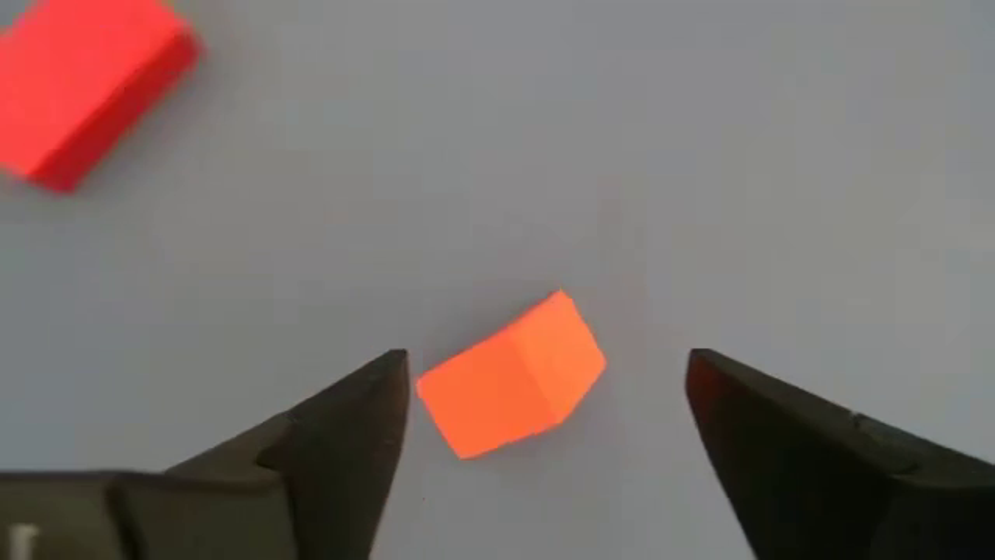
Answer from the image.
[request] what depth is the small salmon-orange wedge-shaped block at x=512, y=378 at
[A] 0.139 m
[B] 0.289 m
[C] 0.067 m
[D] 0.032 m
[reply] [A]
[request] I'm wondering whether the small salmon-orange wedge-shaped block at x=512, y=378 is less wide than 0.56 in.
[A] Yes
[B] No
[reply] [B]
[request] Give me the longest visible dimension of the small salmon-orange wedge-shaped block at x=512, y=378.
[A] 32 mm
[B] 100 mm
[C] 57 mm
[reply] [C]
